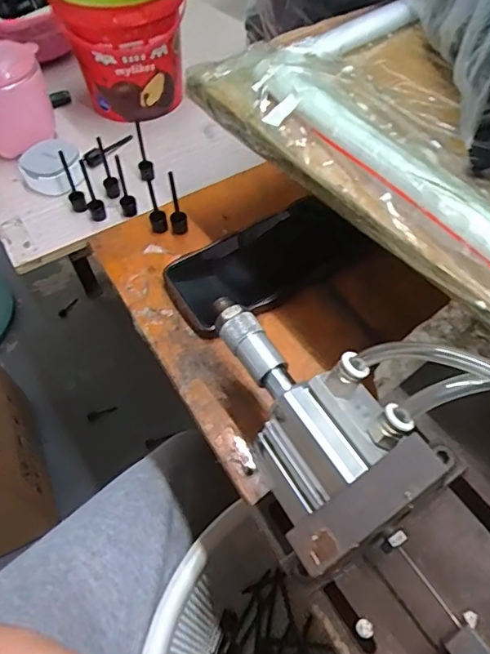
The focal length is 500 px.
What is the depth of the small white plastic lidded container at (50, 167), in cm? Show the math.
Edges: (18, 167), (79, 167)
Real size: about 6.0 cm
Size in pixels = 79 - 18 = 61 px
Distance = focal length * real size / size in pixels = 500 * 6.0 / 61 = 49.2 cm
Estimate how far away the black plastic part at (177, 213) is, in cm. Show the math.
Edges: (171, 171), (180, 235)
Real size: about 5.6 cm
Size in pixels = sqrt((180 - 171)^2 + (235 - 171)^2) = 65 px
Distance = focal length * real size / size in pixels = 500 * 5.6 / 65 = 43.1 cm
